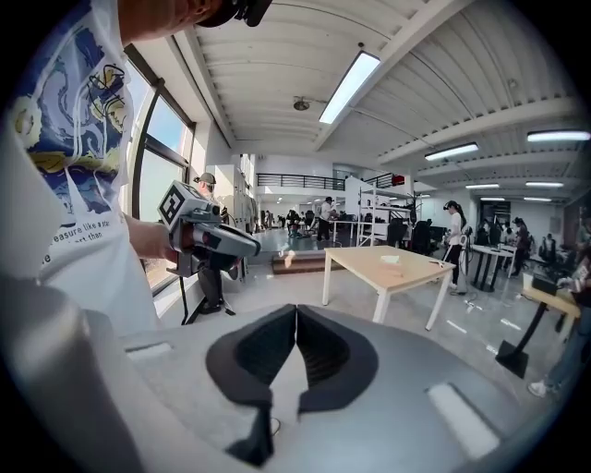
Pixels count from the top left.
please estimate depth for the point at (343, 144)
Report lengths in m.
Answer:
About 2.87 meters.
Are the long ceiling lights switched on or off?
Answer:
Switched on
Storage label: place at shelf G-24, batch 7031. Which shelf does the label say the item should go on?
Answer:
Shelf G-24
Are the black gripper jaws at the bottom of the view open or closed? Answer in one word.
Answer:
Closed
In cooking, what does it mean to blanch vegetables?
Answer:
Boil briefly, then cool in ice water
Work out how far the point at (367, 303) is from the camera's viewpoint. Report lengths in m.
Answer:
About 1.67 meters.
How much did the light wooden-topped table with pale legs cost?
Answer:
Can't tell from the photo
